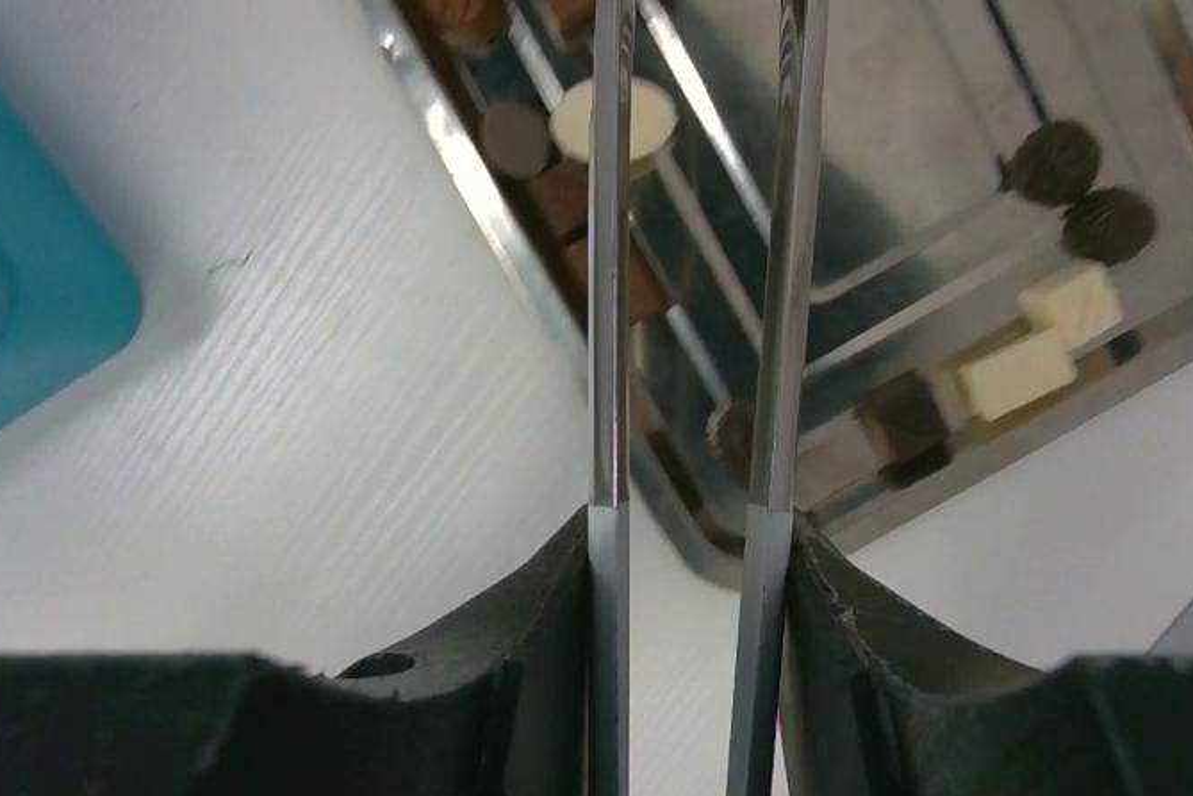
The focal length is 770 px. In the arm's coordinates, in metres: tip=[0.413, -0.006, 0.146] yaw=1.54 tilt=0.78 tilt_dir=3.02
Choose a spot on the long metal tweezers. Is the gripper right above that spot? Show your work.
Long metal tweezers: at (776, 516)
Going straight down, the gripper lands at: (659, 436)
Gap right in the image ≈ 0.011 m
Gap up in the image ≈ 0.007 m, after correcting for the viewing angle (in raw pixels, the point is below the landing spot)
Image right, in the arm's axes = (cos(yaw), sin(yaw)) = (cos(1.54), sin(1.54)) = (0.031, 1.000)
Image up, in the arm's axes = (-sin(yaw), cos(yaw)) = (-1.000, 0.031)
Move = gap right × image right + gap up × image up = 0.011 × (0.031, 1.000) + 0.007 × (-1.000, 0.031) = (-0.007, 0.011) m
New position = tip + move = (0.413, -0.006) + (-0.007, 0.011) = (0.406, 0.005) m
Distance to move = √((-0.007)² + 0.011²) = 0.013 m
Lined up (within 0.02 m)? 0.013 < 0.02, so yes
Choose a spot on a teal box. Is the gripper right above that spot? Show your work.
Teal box: at (63, 304)
Going straight down, the gripper lands at: (659, 436)
Gap right in the image ≈ -0.179 m
Gap up in the image ≈ 0.045 m
Image right, in the arm's axes = (cos(yaw), sin(yaw)) = (cos(1.54), sin(1.54)) = (0.031, 1.000)
Image up, in the arm's axes = (-sin(yaw), cos(yaw)) = (-1.000, 0.031)
Move = gap right × image right + gap up × image up = -0.179 × (0.031, 1.000) + 0.045 × (-1.000, 0.031) = (-0.051, -0.178) m
New position = tip + move = (0.413, -0.006) + (-0.051, -0.178) = (0.362, -0.184) m
Distance to move = √((-0.051)² + (-0.178)²) = 0.185 m
Lined up (within 0.02 m)? 0.185 ≥ 0.02, so no
